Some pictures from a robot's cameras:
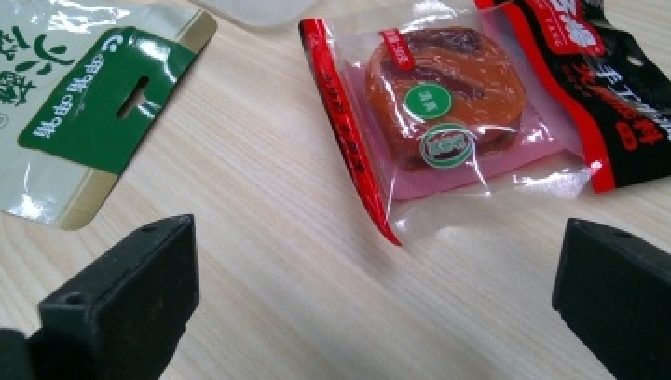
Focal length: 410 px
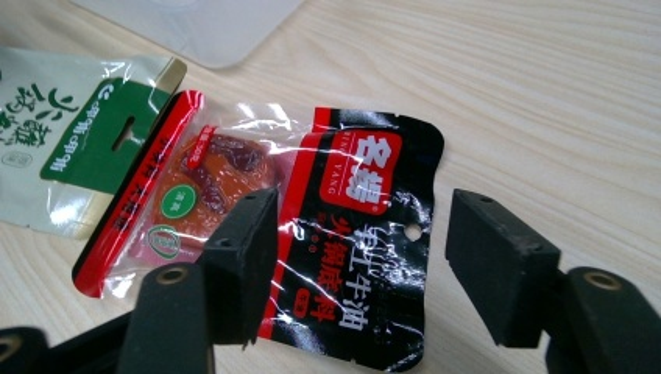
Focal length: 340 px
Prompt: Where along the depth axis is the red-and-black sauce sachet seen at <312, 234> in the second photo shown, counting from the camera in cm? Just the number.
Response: 14.7

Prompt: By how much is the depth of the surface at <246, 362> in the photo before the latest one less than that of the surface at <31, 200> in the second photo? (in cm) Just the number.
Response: 6.1

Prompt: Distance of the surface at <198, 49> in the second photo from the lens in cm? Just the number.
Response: 20.3

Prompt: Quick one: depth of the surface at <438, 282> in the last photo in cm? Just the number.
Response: 14.5

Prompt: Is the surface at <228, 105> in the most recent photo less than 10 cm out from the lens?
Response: No.

